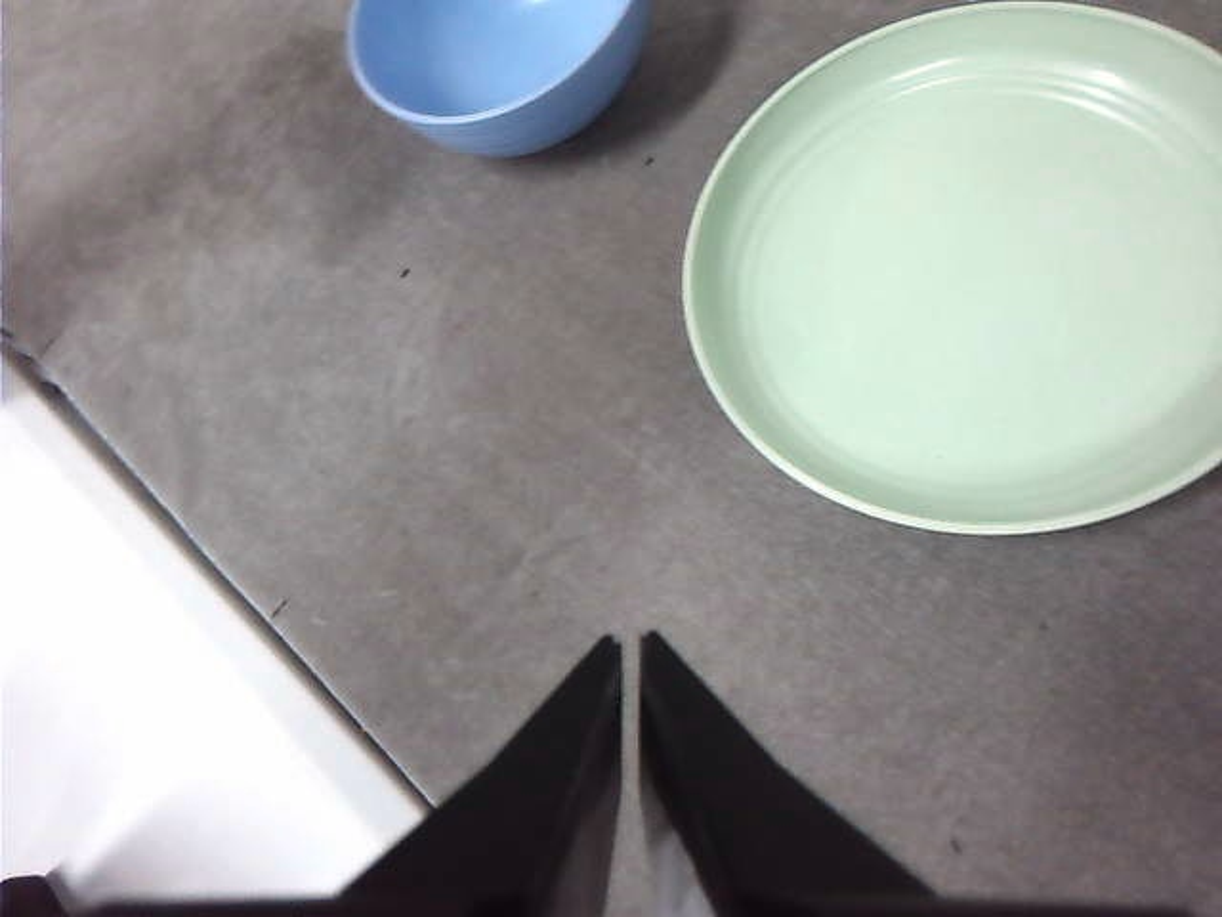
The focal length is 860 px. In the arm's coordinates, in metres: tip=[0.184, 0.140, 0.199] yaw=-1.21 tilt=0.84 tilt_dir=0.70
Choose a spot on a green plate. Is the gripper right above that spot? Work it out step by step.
Green plate: pixel (965, 260)
Going straight down, the gripper lands at: (814, 757)
Error right in the picture: about 0.068 m
Error up in the picture: about 0.170 m
Picture right, in the arm's axes = (cos(yaw), sin(yaw)) = (cos(-1.21), sin(-1.21)) = (0.353, -0.936)
Picture up, in the arm's axes = (-sin(yaw), cos(yaw)) = (0.936, 0.353)
Move = error right * picture right + error up * picture up = 0.068 * (0.353, -0.936) + 0.170 * (0.936, 0.353) = (0.183, -0.004) m
Goal = tip + move = (0.184, 0.140) + (0.183, -0.004) = (0.367, 0.136) m
Distance to move = sqrt(0.183^2 + (-0.004)^2) = 0.183 m
Lined up (within 0.02 m)? 0.183 >= 0.02, so no
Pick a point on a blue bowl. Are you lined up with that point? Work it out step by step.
Blue bowl: pixel (499, 67)
Going straight down, the gripper lands at: (814, 757)
Error right in the picture: about -0.122 m
Error up in the picture: about 0.313 m
Picture right, in the arm's axes = (cos(yaw), sin(yaw)) = (cos(-1.21), sin(-1.21)) = (0.353, -0.936)
Picture up, in the arm's axes = (-sin(yaw), cos(yaw)) = (0.936, 0.353)
Move = error right * picture right + error up * picture up = -0.122 * (0.353, -0.936) + 0.313 * (0.936, 0.353) = (0.250, 0.225) m
Goal = tip + move = (0.184, 0.140) + (0.250, 0.225) = (0.434, 0.365) m
Distance to move = sqrt(0.250^2 + 0.225^2) = 0.336 m
Lined up (within 0.02 m)? 0.336 >= 0.02, so no
